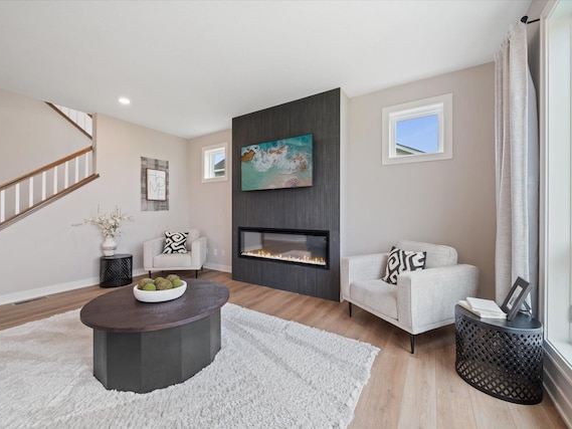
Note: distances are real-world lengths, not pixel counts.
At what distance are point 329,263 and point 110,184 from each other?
12.0 ft

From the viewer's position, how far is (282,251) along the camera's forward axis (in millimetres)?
3602

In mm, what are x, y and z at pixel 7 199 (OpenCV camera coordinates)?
(-4297, -235, 3536)

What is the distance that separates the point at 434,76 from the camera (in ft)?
9.34

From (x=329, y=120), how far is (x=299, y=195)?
1038mm

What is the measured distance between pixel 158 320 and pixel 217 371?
0.57 meters

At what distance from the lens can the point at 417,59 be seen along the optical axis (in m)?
2.53

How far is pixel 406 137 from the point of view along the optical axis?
3.05m

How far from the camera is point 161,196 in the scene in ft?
14.9

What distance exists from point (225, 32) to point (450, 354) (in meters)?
3.19

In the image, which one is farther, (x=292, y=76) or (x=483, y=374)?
(x=292, y=76)

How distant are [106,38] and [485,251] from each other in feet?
13.5

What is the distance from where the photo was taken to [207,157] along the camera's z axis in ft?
15.8

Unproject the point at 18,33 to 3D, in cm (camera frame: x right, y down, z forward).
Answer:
(-227, -154, 195)

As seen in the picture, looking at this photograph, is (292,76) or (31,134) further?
(31,134)

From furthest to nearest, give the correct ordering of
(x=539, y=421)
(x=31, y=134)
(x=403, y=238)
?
(x=31, y=134)
(x=403, y=238)
(x=539, y=421)

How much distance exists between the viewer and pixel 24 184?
3601 mm

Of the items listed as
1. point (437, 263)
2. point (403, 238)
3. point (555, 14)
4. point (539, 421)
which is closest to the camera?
point (539, 421)

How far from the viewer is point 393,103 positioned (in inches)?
121

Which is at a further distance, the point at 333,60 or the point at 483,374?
the point at 333,60

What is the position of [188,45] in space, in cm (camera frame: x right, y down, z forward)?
(-90, -155, 219)

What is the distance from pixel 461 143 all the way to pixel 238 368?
304cm

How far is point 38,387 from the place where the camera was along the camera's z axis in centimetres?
143
